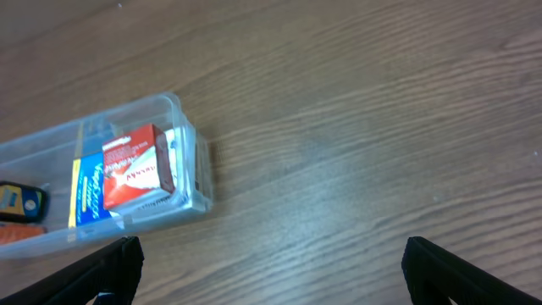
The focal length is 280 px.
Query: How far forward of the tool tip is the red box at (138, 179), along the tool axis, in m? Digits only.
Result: 0.191
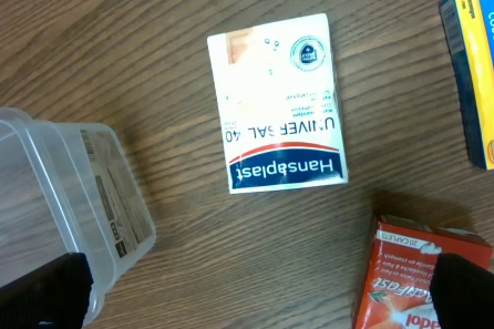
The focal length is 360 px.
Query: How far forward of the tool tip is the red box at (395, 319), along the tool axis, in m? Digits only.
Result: 0.094
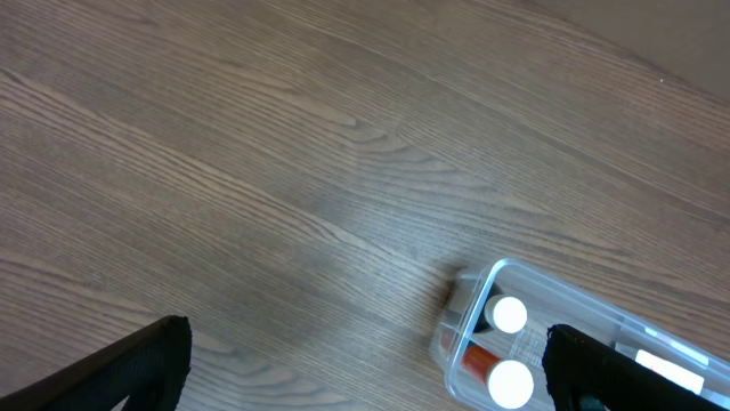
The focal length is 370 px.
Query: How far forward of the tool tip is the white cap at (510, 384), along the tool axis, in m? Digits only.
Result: 0.119
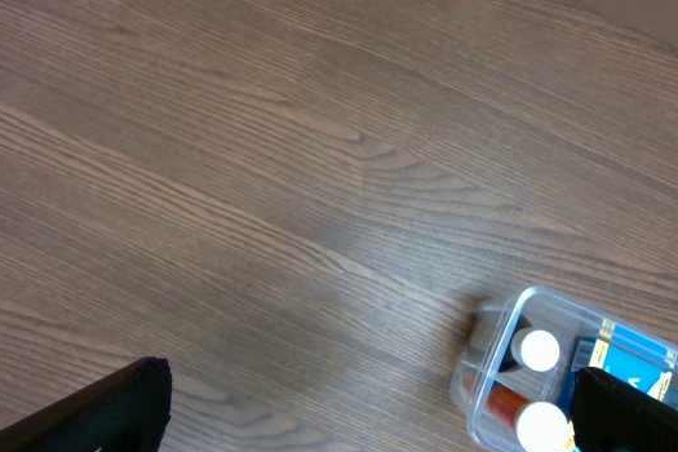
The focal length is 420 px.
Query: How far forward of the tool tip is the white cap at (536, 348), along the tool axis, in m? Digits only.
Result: 0.167
